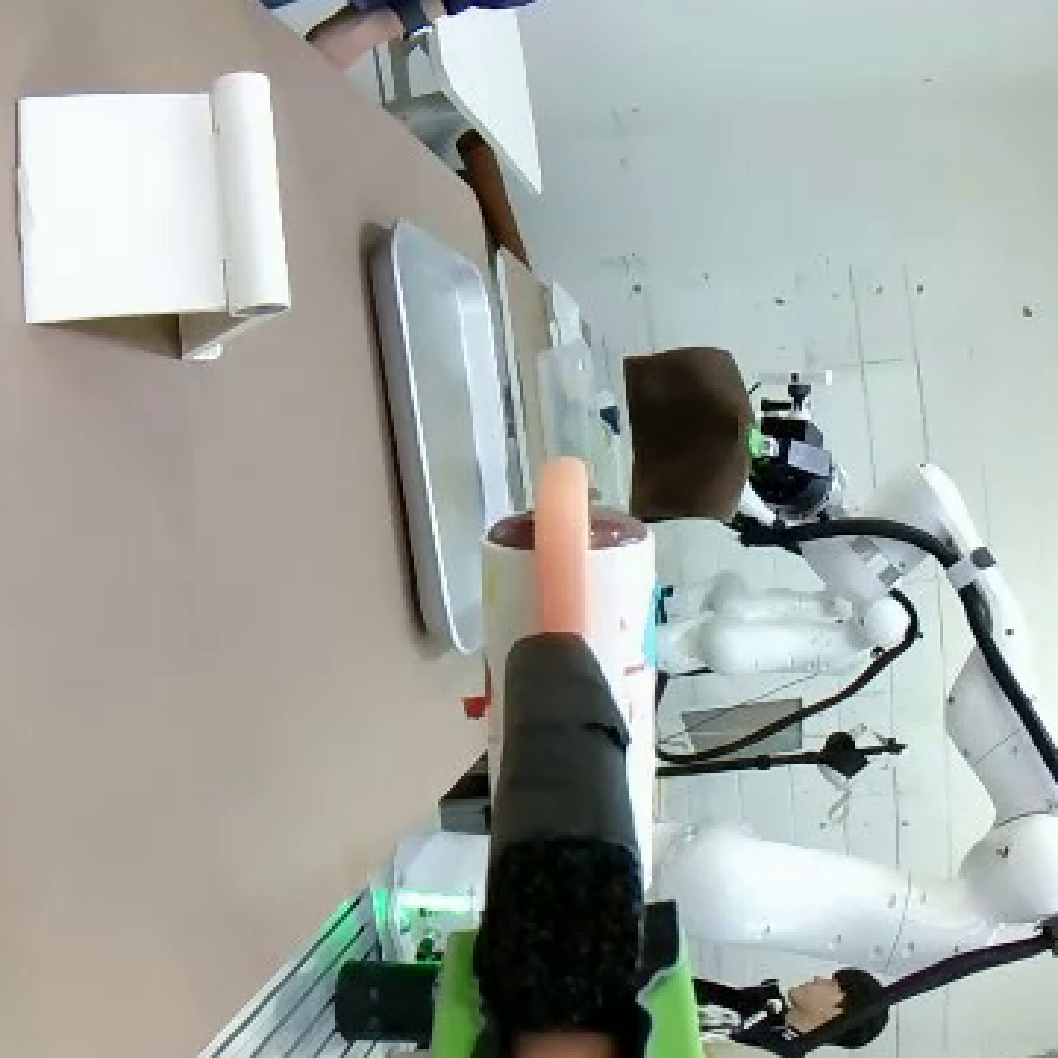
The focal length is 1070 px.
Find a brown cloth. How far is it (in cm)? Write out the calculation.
Location: (692, 409)
Endpoints: (687, 348), (694, 515)
Apparent size = √((694 - 687)² + (515 - 348)²) = 167 px
True size ≈ 15.5 cm
Distance from the camera = focal length · true size / apparent size = 1070 · 15.5 / 167 = 99.3 cm
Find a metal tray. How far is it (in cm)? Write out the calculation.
Location: (430, 292)
Endpoints: (422, 230), (481, 646)
Apparent size = √((481 - 422)² + (646 - 230)²) = 420 px
True size ≈ 38.2 cm
Distance from the camera = focal length · true size / apparent size = 1070 · 38.2 / 420 = 97.3 cm
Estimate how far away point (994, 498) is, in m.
3.468
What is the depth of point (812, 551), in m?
1.120
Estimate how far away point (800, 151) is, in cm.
346.3
